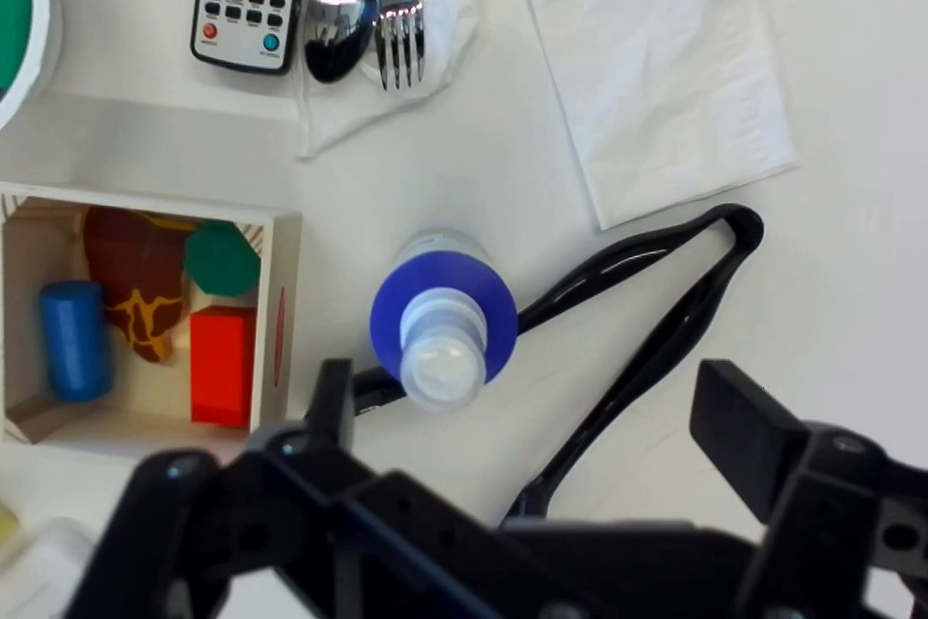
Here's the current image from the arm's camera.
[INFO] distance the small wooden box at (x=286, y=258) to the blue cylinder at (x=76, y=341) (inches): 4.8
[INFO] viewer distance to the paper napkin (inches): 13.0
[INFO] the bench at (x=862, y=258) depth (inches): 13.5
